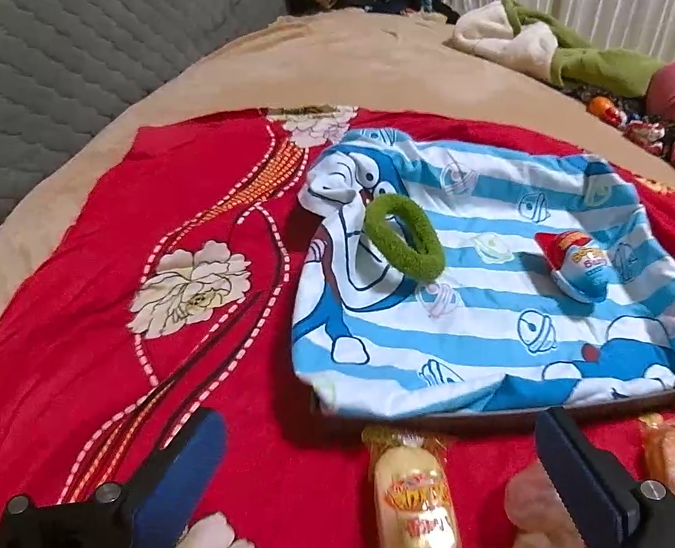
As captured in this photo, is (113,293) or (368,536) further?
(113,293)

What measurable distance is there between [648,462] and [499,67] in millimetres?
913

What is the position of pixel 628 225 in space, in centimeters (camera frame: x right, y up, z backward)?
(28.2, 5.4, -29.0)

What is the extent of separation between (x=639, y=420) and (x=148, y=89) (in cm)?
93.6

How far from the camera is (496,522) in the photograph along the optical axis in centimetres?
16.2

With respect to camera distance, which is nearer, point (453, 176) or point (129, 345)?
point (129, 345)

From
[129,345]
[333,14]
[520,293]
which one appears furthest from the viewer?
[333,14]

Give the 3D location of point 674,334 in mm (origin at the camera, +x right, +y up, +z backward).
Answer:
(273, -45, -216)

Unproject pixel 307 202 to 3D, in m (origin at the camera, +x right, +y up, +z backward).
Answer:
(-0.023, 0.054, -0.283)

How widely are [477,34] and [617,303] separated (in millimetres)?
897

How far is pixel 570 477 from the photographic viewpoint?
74 millimetres

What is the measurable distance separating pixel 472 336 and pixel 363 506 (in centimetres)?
13.8

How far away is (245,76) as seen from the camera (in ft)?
2.088

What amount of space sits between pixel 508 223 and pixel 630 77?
676mm

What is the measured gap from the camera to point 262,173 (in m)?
0.368

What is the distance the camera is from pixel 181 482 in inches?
3.20

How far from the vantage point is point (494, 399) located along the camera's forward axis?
0.624 feet

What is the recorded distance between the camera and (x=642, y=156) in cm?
51.7

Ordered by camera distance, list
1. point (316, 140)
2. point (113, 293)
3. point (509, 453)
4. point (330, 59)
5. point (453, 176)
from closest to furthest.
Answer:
point (509, 453), point (113, 293), point (453, 176), point (316, 140), point (330, 59)

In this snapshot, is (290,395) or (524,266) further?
(524,266)

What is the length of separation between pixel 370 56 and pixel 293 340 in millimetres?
770

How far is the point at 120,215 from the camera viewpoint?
31.9 centimetres

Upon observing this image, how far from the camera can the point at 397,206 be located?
1.010 feet
